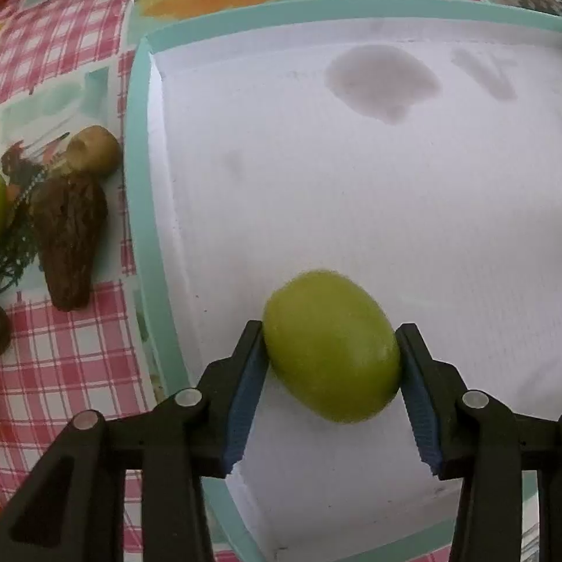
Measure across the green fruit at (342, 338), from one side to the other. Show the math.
Actual size ~ 3.6 cm
Opposite edges: (285, 388), (379, 306)
Size in the image = sqrt((379 - 285)**2 + (388 - 306)**2) = 125 px
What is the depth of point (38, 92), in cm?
14.3
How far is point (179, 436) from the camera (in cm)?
6.1
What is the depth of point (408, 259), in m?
0.143
